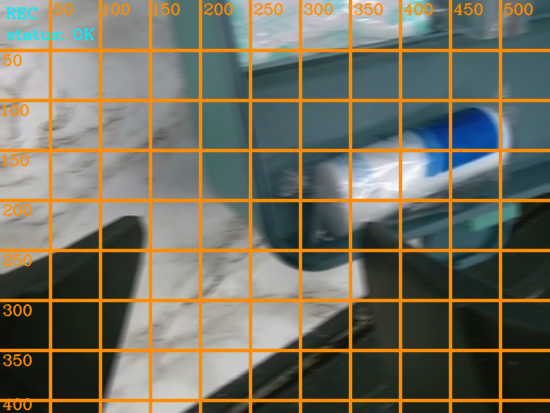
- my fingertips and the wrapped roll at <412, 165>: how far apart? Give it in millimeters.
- 71 millimetres
